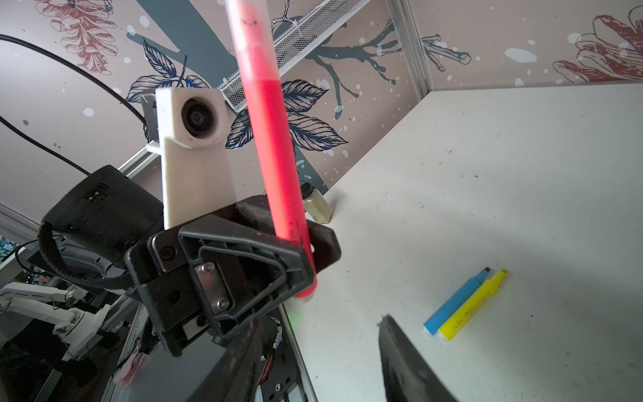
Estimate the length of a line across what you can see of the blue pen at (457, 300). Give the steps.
Actual span ≈ 11.7 cm
Edges: (428, 330), (489, 269)
Apparent span = √((489 − 428)² + (330 − 269)²) = 86 px
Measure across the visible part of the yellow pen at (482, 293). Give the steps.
Actual span ≈ 11.9 cm
Edges: (443, 335), (506, 269)
Apparent span = √((506 − 443)² + (335 − 269)²) = 91 px
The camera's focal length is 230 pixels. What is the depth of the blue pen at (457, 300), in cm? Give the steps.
Depth = focal length × actual span / apparent span = 230 × 11.7 / 86 = 31.3 cm
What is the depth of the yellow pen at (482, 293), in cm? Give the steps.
Depth = focal length × actual span / apparent span = 230 × 11.9 / 91 = 30.1 cm
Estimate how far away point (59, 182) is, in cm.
48.1
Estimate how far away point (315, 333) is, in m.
0.405
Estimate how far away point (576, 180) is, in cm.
33.1
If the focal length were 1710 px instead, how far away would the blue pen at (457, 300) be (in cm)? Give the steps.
Depth = focal length × actual span / apparent span = 1710 × 11.7 / 86 = 232.6 cm
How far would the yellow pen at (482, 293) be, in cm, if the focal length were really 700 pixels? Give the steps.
Depth = focal length × actual span / apparent span = 700 × 11.9 / 91 = 91.5 cm
